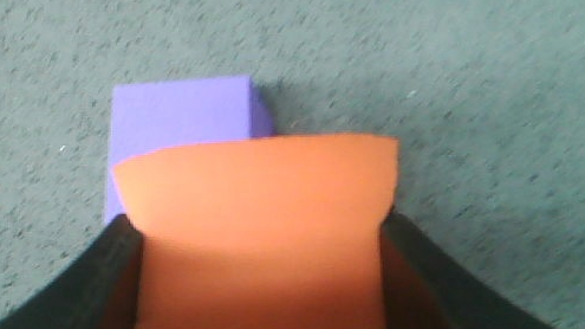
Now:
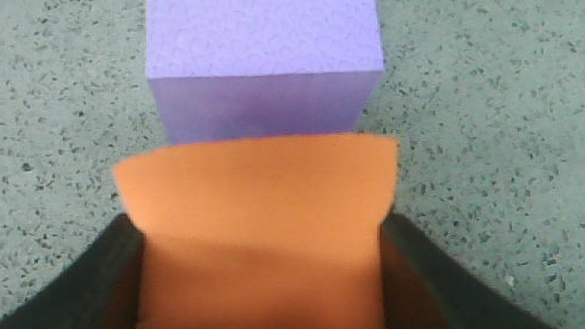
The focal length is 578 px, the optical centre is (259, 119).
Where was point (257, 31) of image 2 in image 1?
hidden
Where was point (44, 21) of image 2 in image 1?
[76, 150]
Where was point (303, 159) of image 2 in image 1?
moved
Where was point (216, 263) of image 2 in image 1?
moved
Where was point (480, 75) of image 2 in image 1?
hidden
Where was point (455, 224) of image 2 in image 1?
hidden
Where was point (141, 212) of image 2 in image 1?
moved
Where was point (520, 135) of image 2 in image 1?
hidden
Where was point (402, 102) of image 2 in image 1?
hidden
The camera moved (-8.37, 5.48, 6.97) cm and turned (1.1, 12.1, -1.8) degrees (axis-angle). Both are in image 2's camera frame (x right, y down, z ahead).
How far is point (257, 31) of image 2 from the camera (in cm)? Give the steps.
In image 1: hidden, so can't triangulate
Depth by eye ≈ 14.9 cm
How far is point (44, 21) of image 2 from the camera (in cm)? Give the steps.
In image 1: (76, 150)
Lens distortion: small
Without the rotation = (76, 150) rotated by (-1.1, -12.1, 1.8) degrees = (-72, 156)
Disparity in y = 156 − 21 = 135 px
Pixels from centre = 156 − 119 = 37 px
Depth = (focal length × move down − pixels from centre × move ahead) ÷ disparity = (578 × 5.48 − 37 × 6.97) ÷ 135 = (3167.44 − 257.89) ÷ 135 = 2909.55 ÷ 135 = 21.6 cm
